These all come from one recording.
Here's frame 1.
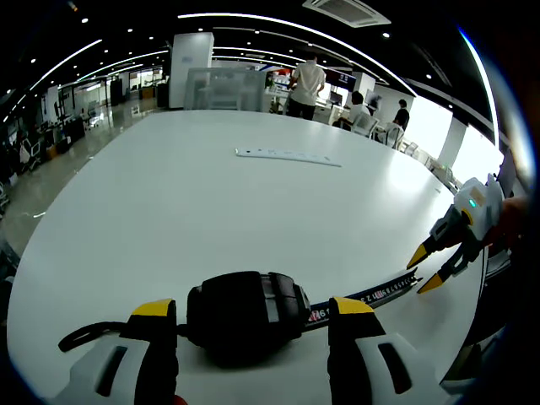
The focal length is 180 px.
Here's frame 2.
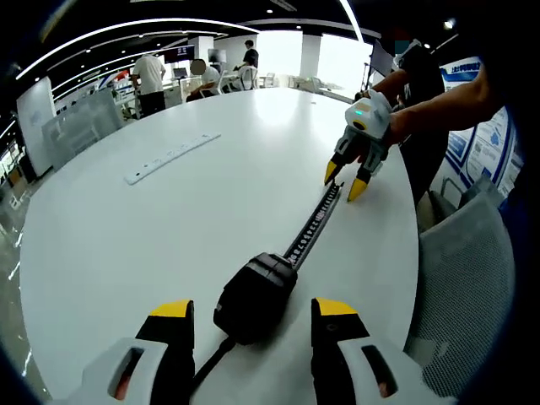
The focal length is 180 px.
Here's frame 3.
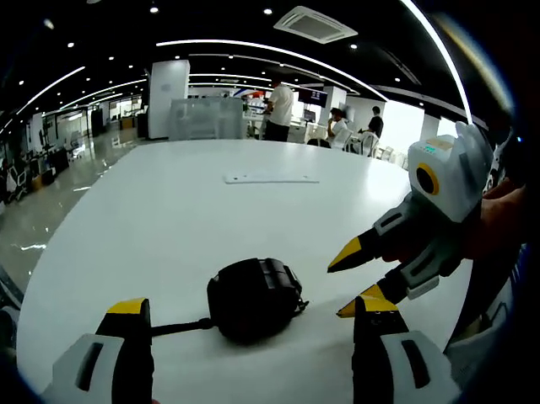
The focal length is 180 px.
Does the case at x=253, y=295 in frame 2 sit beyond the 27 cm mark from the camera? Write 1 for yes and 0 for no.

0

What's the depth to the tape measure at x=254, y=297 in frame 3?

13.0 cm

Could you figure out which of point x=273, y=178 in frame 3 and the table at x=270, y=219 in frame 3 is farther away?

Point x=273, y=178 in frame 3

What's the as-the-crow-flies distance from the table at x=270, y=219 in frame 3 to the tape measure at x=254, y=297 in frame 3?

22.4 cm

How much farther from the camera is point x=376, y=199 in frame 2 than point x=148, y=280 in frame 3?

13.7 cm

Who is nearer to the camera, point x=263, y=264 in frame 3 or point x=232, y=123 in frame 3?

Point x=263, y=264 in frame 3

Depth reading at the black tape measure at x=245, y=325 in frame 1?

7.2 cm

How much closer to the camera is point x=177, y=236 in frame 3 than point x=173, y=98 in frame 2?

253.4 cm

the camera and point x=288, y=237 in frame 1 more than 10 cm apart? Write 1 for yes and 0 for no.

1

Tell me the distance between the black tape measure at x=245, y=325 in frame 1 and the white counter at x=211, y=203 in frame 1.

21.1 cm

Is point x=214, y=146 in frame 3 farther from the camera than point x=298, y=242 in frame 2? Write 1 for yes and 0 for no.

1

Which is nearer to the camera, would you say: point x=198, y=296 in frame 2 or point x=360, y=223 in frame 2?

Point x=198, y=296 in frame 2

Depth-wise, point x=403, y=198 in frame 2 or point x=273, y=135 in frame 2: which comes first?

Point x=403, y=198 in frame 2

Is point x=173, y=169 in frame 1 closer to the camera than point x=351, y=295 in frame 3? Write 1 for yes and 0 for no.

0

